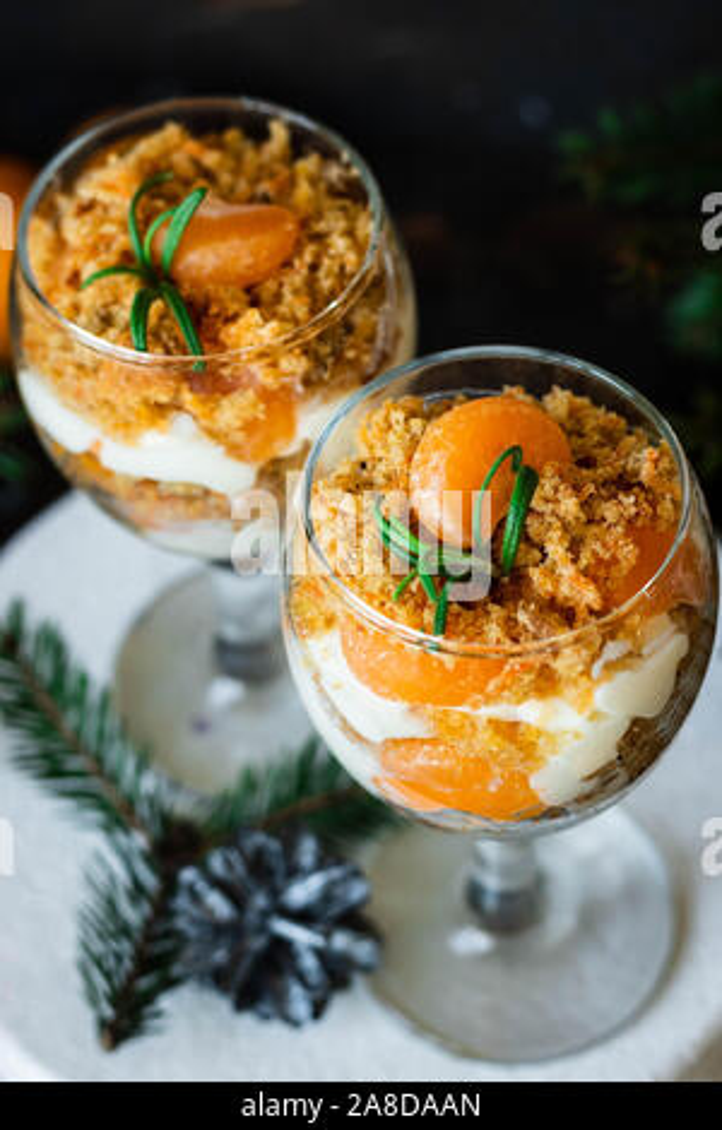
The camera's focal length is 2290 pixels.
What would you say the width of the layered dessert located at 511,638 is, in millimetres? Reply in plain English.
In reality, the layered dessert located at 511,638 is 81 millimetres wide.
In three-dimensional space, how far apart are the rosemary sprig located at 152,270 and the orange fruit slice located at 415,669, in millimetres? Reply in plain English.
The direct distance between the rosemary sprig located at 152,270 and the orange fruit slice located at 415,669 works out to 120 millimetres.
Is the pine cone located at 275,924 more than 100 millimetres in width? Answer yes or no.
No
need width of the glass rim located at 463,643
[millimetres] Reply in plain English.
To fit around the glass rim located at 463,643, the fingers should spread 70 millimetres.
how long the dessert glass located at 191,470 is, in millimetres? Reply in plain English.
The longest visible dimension of the dessert glass located at 191,470 is 154 millimetres.
